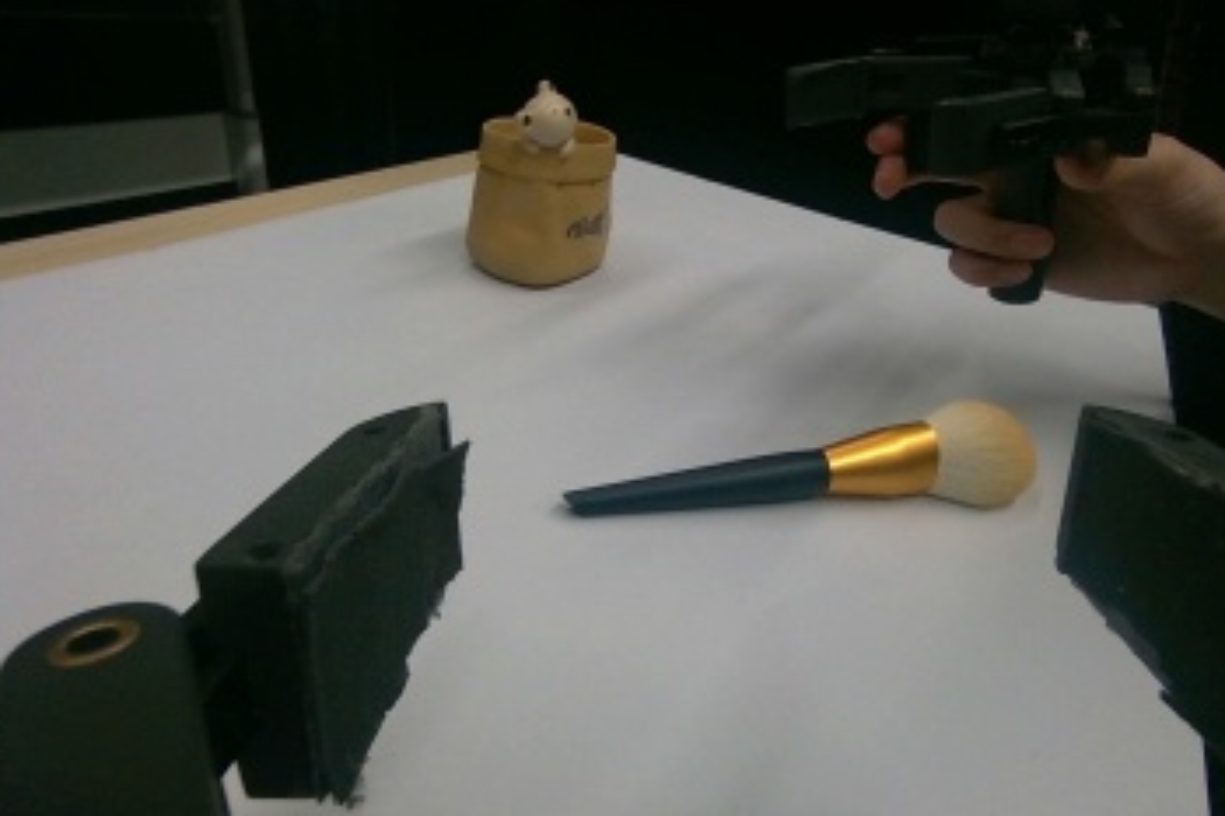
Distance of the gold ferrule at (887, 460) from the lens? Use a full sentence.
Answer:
The range from the camera to the gold ferrule at (887, 460) is 29.5 cm.
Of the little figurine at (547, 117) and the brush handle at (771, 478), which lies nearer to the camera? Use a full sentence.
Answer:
Of the little figurine at (547, 117) and the brush handle at (771, 478), the one in front from the camera's view is the brush handle.
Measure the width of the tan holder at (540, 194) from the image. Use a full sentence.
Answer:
The estimated width of the tan holder at (540, 194) is 7.7 cm.
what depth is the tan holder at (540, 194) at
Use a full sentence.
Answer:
The tan holder at (540, 194) appears at a camera distance of 40.0 cm.
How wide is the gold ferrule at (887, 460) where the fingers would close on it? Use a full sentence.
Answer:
The width of the gold ferrule at (887, 460) is 2.6 cm.
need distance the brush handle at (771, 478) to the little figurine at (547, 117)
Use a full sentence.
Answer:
The distance from the brush handle at (771, 478) to the little figurine at (547, 117) is 21.7 cm.
